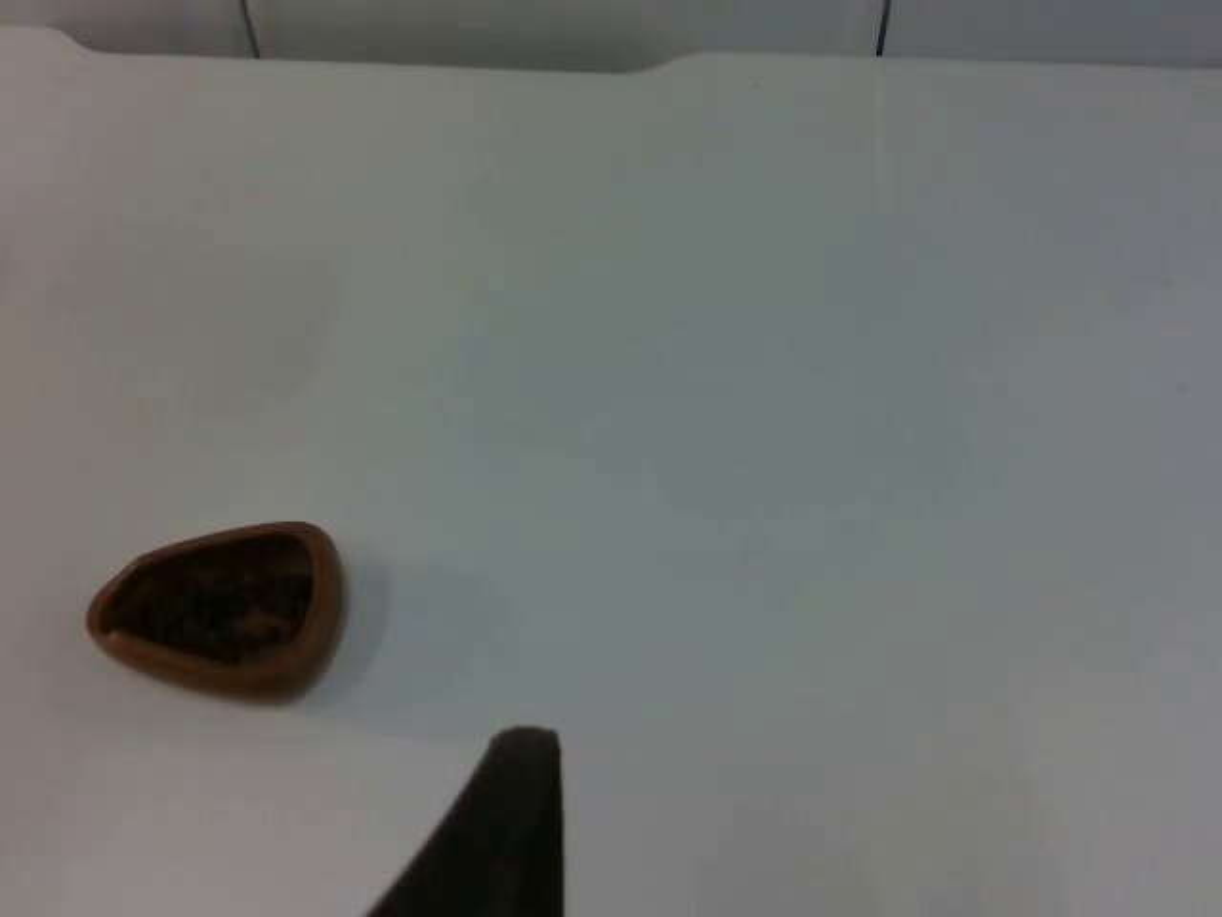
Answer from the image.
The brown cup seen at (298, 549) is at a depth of forty-six centimetres.
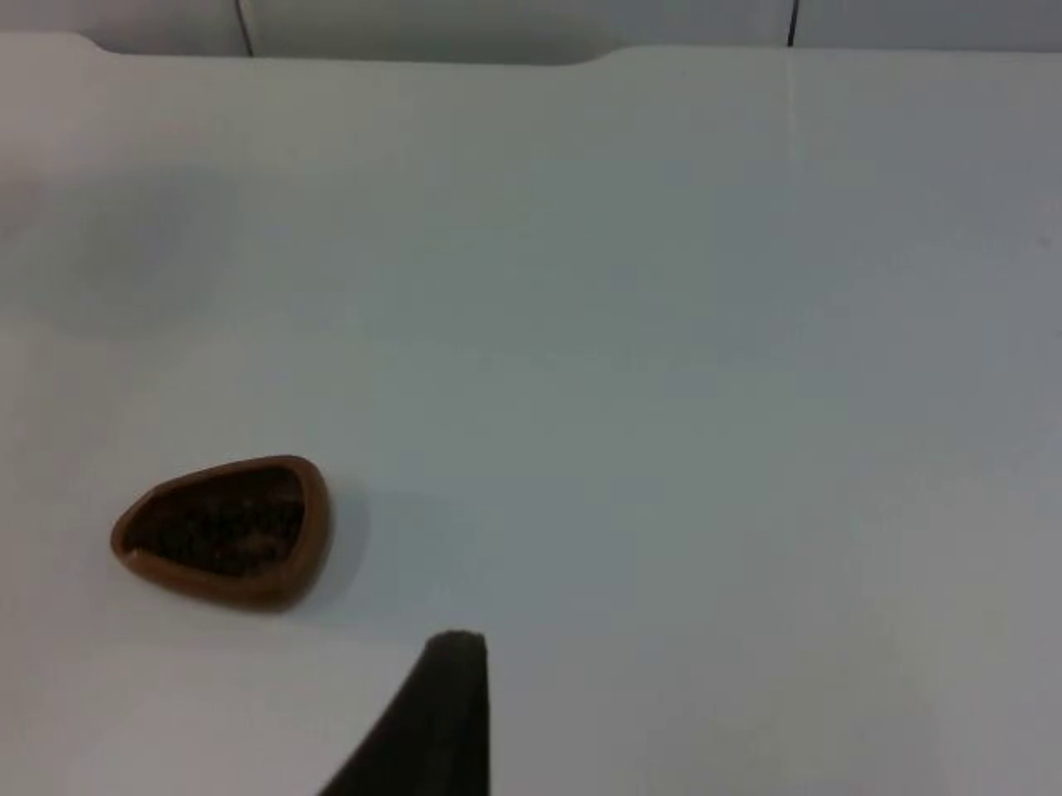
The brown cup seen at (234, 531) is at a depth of forty-seven centimetres.
